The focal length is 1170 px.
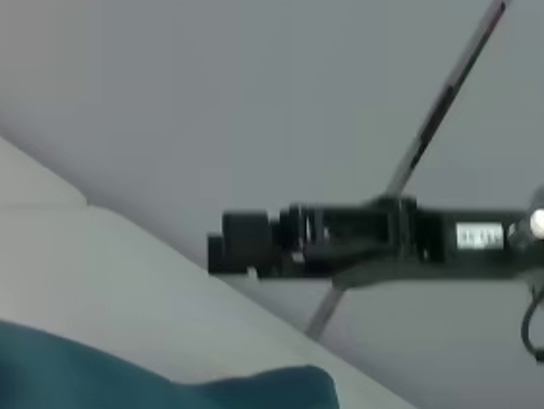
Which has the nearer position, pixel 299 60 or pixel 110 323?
pixel 110 323

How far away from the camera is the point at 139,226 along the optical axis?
0.89m

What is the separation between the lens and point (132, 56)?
0.89 meters

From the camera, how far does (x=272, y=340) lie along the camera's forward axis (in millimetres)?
790

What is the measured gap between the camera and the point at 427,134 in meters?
0.82

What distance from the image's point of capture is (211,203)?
0.87 metres

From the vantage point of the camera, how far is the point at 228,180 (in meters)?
0.87

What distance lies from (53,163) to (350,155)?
23.8cm

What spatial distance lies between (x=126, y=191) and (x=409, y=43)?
0.800 ft

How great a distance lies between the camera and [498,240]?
1.691ft

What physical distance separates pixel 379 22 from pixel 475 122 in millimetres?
98

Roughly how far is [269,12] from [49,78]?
0.608 ft

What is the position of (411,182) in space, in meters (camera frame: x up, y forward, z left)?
(0.016, 0.823, -0.098)

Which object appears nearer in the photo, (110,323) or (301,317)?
(110,323)

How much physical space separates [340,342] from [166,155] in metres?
0.19

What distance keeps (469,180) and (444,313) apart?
9.5cm

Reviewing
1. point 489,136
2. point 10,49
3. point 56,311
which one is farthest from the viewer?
point 10,49

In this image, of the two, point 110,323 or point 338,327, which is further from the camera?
point 338,327

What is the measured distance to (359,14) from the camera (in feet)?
2.71

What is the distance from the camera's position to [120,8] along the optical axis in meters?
0.89

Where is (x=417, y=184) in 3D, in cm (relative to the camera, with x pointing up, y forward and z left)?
(1.4, 82.2, -10.2)

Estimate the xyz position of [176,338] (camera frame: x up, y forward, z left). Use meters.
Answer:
(-0.080, 0.700, 0.057)

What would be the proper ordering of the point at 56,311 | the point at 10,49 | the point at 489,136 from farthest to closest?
the point at 10,49
the point at 489,136
the point at 56,311
